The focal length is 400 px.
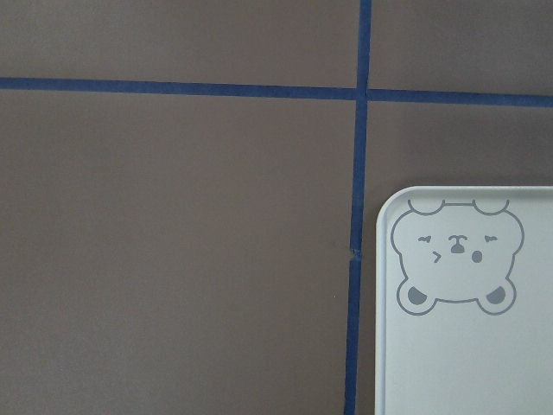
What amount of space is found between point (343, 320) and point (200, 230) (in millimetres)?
145

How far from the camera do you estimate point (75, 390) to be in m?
0.349

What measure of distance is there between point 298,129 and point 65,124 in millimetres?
198

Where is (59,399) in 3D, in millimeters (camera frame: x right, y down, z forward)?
(-190, 165, 349)

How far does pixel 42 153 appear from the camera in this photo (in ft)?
1.120

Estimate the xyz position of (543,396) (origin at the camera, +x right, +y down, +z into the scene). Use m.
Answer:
(0.228, 0.160, 0.342)

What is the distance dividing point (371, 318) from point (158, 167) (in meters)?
0.224

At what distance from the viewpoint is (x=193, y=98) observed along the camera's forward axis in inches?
13.37

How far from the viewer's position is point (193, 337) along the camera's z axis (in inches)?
13.68

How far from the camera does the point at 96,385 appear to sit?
13.73 inches

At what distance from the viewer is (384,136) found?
1.118 ft

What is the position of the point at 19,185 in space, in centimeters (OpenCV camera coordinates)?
(-22.0, -2.1, 34.2)

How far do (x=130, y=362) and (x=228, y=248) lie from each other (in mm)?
131

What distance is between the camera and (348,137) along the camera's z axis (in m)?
0.341

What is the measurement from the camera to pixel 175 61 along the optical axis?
0.338m

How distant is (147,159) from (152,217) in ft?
0.162

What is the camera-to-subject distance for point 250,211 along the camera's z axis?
34.3cm

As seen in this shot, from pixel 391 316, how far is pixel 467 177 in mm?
134
